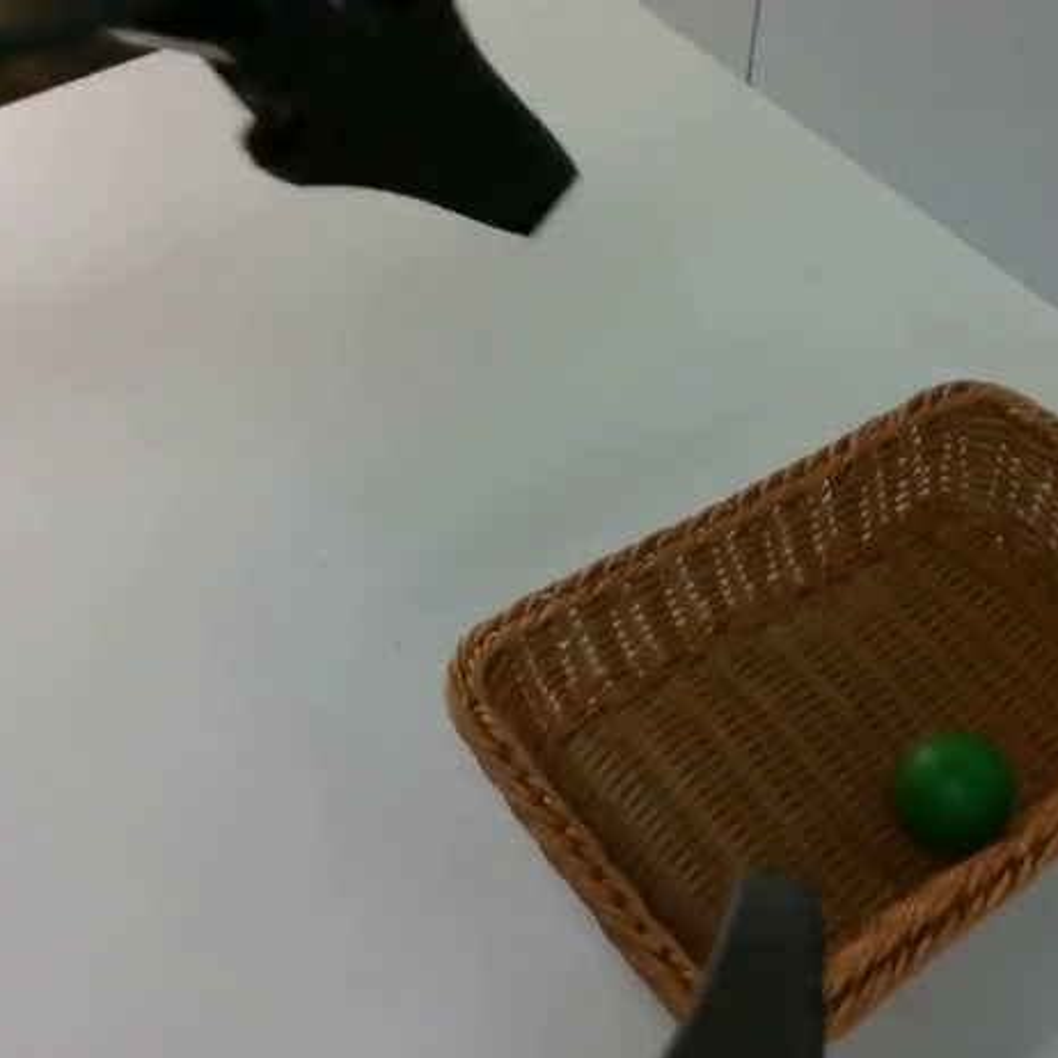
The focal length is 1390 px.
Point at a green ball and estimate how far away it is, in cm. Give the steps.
Location: (953, 791)
Opposite edges: (894, 794), (1015, 794)
Apparent size = 1015 - 894 = 121 px
Physical size ≈ 4.4 cm
Depth = focal length · physical size / apparent size = 1390 · 4.4 / 121 = 50.5 cm
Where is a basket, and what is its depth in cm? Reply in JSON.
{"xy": [695, 715], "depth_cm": 56.5}
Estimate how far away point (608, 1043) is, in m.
0.493
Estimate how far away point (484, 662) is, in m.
0.514
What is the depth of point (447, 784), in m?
0.548
